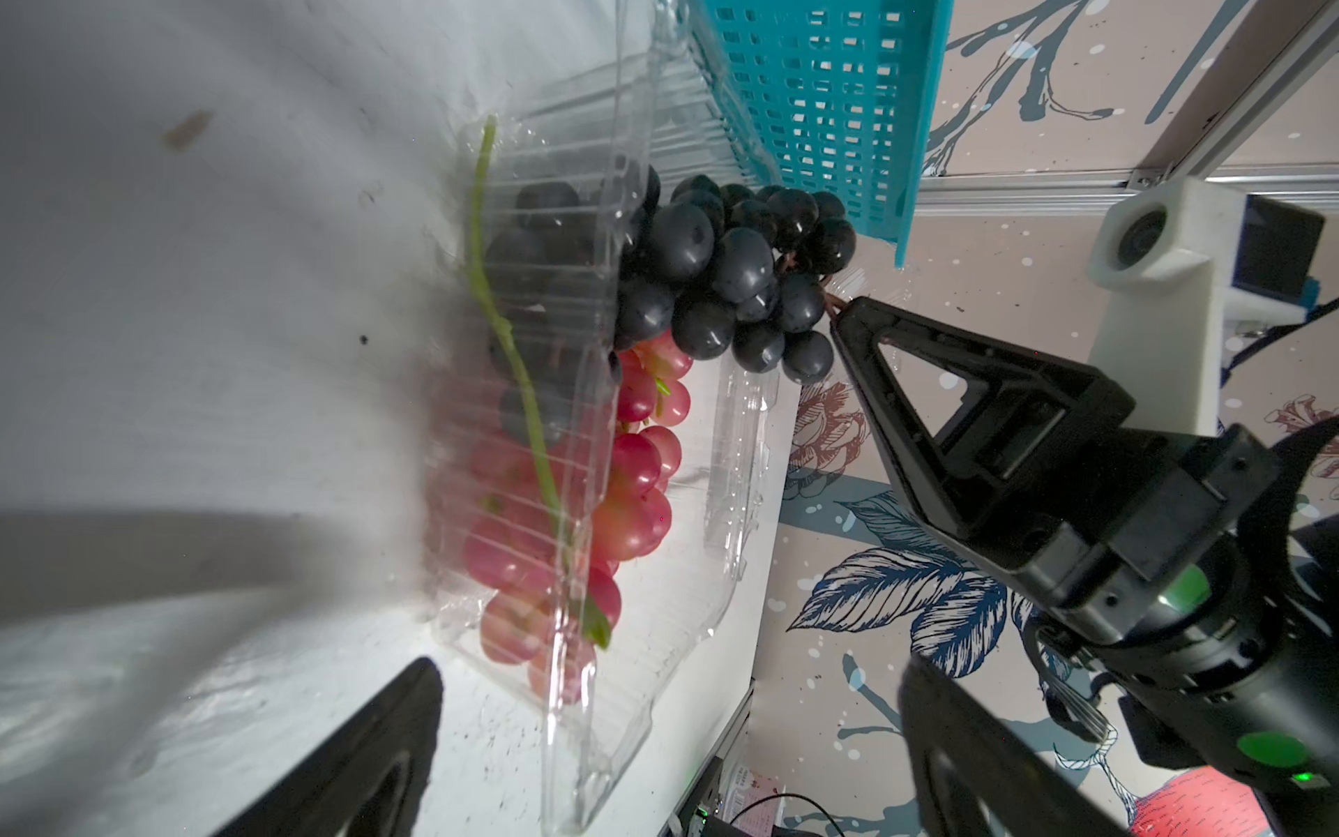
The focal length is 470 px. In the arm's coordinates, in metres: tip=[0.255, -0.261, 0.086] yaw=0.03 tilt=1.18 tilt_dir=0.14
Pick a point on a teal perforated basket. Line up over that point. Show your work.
Teal perforated basket: at (834, 68)
Going straight down, the gripper lands at: (412, 578)
Offset right in the image ≈ 0.182 m
Offset up in the image ≈ 0.136 m
Image right, in the arm's axes = (cos(yaw), sin(yaw)) = (cos(0.03), sin(0.03)) = (1.000, 0.030)
Image up, in the arm's axes = (-sin(yaw), cos(yaw)) = (-0.030, 1.000)
Move = offset right * image right + offset up * image up = 0.182 * (1.000, 0.030) + 0.136 * (-0.030, 1.000) = (0.178, 0.141) m
New position = tip + move = (0.255, -0.261) + (0.178, 0.141) = (0.433, -0.120) m
Length of the move = sqrt(0.178^2 + 0.141^2) = 0.227 m
Lined up to begin with (within 0.02 m)? 0.227 >= 0.02, so no
